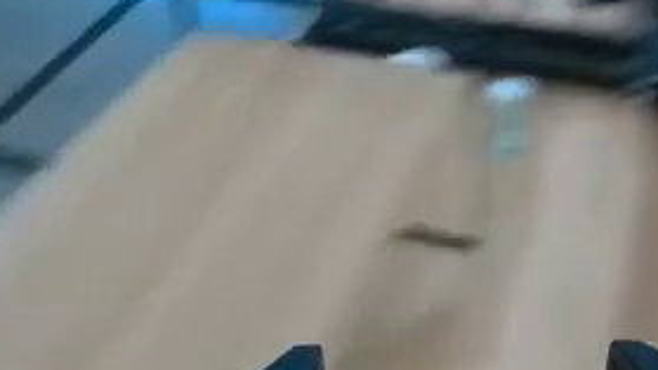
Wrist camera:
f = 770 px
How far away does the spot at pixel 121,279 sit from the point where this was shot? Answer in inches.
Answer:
approximately 14.2 inches
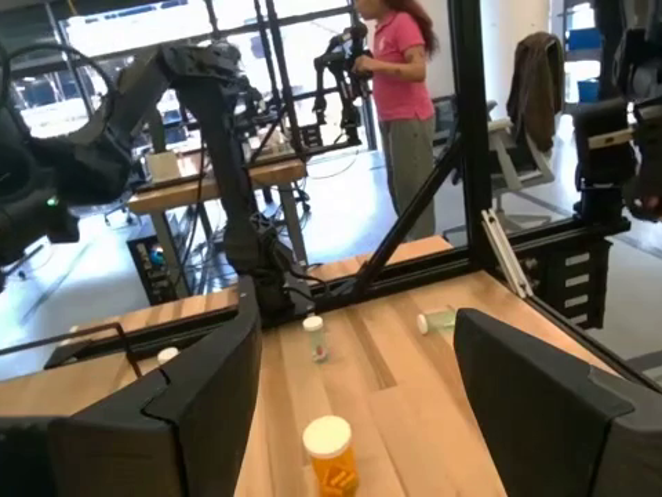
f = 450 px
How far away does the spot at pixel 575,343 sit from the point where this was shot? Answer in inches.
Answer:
approximately 22.3 inches
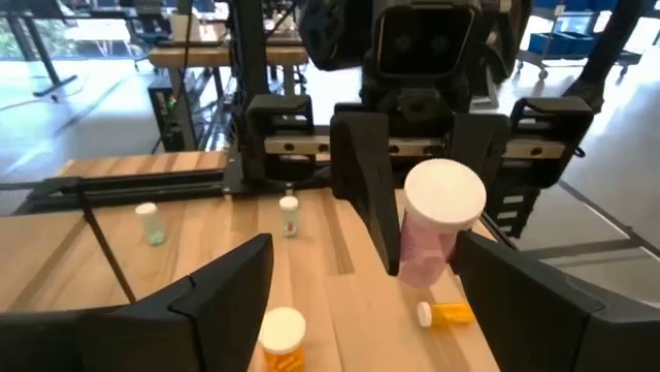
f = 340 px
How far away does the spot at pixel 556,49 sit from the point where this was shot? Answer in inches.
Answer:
approximately 140.3 inches
